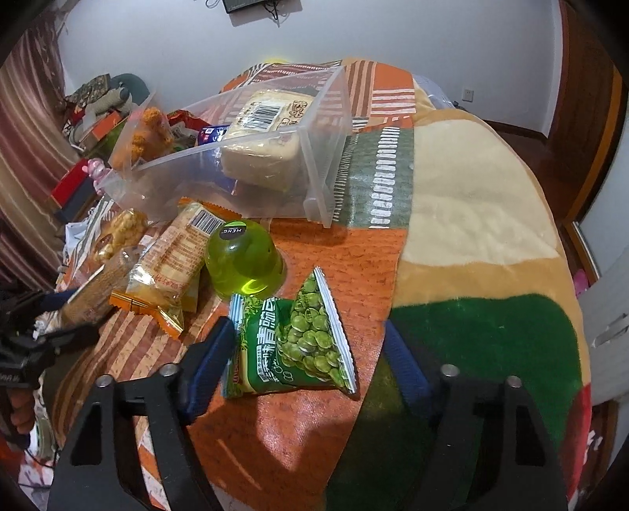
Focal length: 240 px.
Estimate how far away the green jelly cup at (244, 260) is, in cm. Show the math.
Physical span ≈ 4.2 cm
Edge pixels: (209, 274), (276, 248)
Apparent span = √((276 − 209)² + (274 − 248)²) = 72 px
Distance from the camera = focal length × physical span / apparent span = 240 × 4.2 / 72 = 14.0 cm
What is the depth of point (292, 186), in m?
0.144
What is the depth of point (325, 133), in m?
0.140
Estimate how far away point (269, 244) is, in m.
0.138
